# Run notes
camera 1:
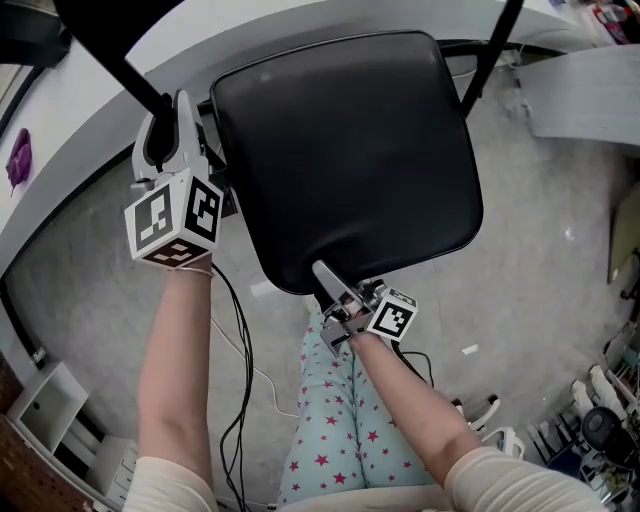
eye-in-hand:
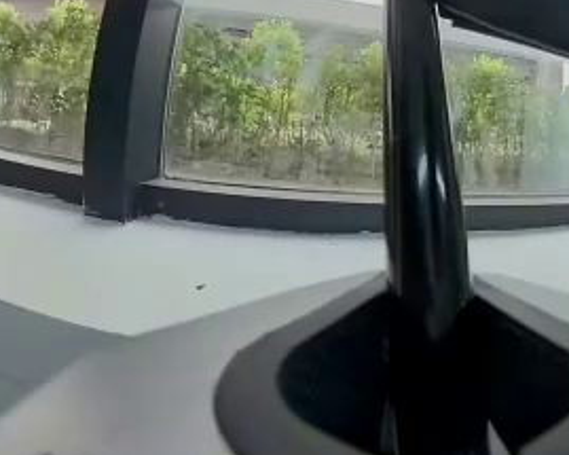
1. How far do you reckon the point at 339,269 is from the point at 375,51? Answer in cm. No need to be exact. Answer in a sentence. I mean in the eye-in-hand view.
The direct distance between the point at 339,269 and the point at 375,51 works out to 37 centimetres.
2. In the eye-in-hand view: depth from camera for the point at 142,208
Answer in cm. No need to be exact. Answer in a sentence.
The z-distance from the camera to the point at 142,208 is 53 centimetres.
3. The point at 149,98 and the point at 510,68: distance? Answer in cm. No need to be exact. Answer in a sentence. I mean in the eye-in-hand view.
As the crow flies, the point at 149,98 to the point at 510,68 is 66 centimetres.
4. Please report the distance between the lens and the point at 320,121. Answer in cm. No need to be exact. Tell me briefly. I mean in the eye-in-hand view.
The point at 320,121 sits 54 centimetres from the camera.
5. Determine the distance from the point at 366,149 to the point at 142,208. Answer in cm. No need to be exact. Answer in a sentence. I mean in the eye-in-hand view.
The point at 142,208 lies at a distance from the point at 366,149 of about 38 centimetres.
